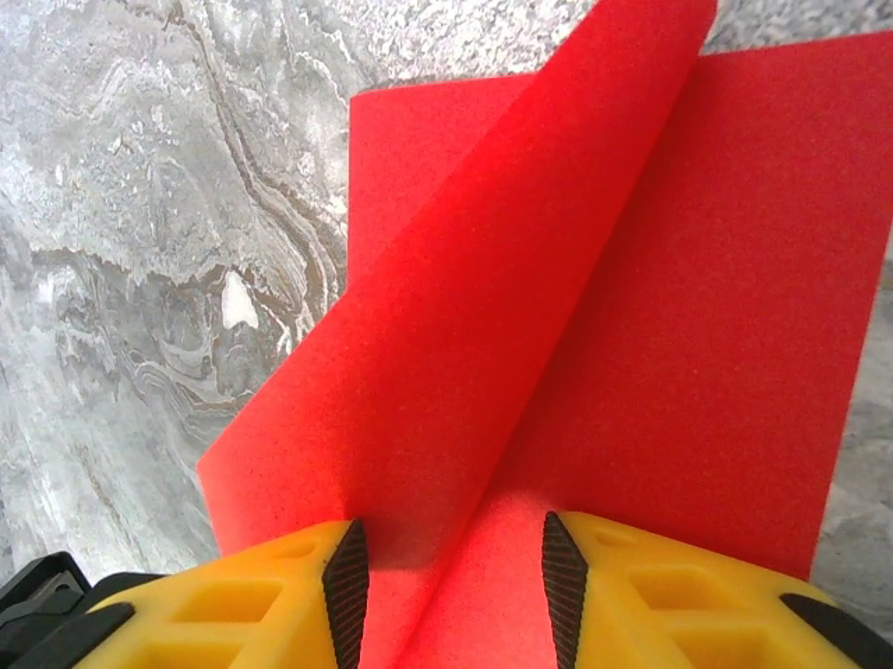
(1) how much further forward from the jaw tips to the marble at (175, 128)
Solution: 11.8 centimeters.
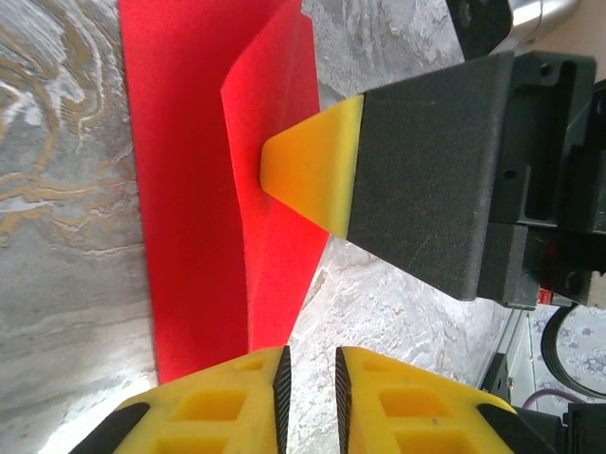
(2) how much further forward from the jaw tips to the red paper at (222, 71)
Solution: 7.1 centimeters.
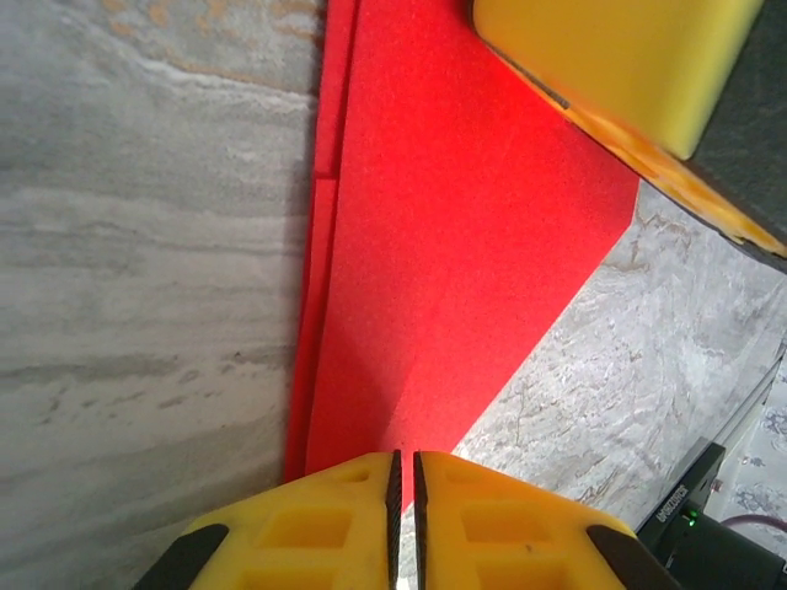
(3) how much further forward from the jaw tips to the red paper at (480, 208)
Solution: 2.1 centimeters.
